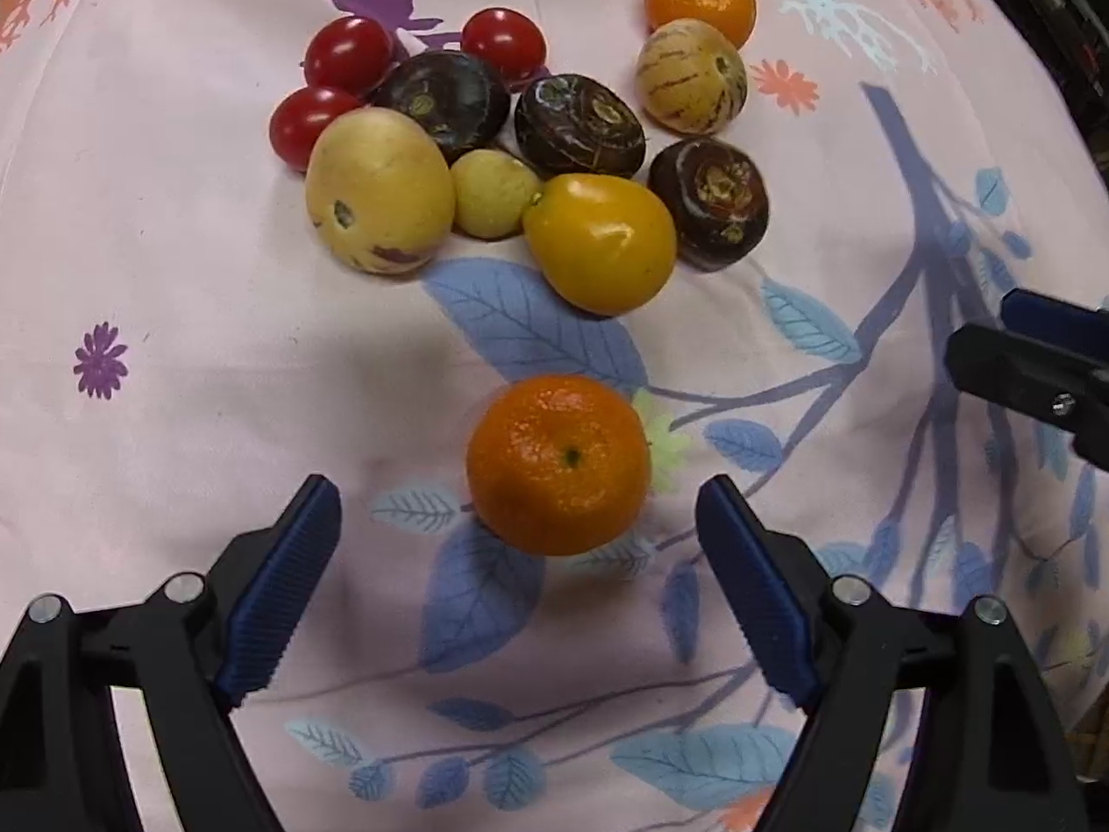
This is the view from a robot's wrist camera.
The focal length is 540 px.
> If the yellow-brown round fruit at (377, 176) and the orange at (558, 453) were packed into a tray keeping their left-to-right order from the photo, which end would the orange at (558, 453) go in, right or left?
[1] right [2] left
1
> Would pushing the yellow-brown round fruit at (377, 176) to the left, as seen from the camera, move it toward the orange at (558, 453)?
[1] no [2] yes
1
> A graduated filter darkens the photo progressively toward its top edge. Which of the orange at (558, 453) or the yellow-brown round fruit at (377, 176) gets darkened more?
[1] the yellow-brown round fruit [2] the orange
1
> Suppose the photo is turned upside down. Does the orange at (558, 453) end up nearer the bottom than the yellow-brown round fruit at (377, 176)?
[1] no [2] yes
1
